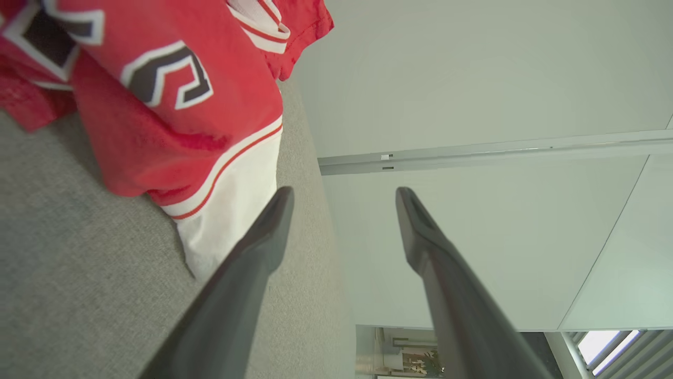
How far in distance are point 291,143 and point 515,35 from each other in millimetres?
587

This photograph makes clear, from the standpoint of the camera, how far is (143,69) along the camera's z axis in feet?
0.25

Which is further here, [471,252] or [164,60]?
[471,252]

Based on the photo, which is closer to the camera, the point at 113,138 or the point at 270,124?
the point at 113,138

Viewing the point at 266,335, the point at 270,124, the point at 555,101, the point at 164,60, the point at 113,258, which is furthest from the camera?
the point at 555,101

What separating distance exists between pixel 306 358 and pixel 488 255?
845 millimetres

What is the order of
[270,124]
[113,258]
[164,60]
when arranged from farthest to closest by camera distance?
[270,124], [113,258], [164,60]

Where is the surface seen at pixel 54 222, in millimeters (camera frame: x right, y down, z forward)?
(-117, 17, 101)

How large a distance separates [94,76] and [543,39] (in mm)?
764

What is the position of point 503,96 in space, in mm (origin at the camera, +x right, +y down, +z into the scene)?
(420, -212, 639)

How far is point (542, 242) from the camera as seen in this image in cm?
83.2

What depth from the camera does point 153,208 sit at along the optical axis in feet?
0.47

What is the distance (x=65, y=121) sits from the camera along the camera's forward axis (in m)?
0.10

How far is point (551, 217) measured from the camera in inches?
30.80

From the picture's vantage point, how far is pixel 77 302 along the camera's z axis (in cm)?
10.7

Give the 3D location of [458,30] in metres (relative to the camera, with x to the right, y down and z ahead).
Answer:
(0.278, -0.345, 0.580)

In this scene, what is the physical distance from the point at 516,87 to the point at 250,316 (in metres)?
0.76

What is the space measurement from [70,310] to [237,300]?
10.4cm

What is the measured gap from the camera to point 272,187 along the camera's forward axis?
231 millimetres

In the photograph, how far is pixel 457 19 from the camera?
0.57 metres

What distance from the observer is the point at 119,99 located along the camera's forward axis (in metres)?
0.09

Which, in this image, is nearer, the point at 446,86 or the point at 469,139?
the point at 446,86

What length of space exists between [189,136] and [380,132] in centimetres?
67.1
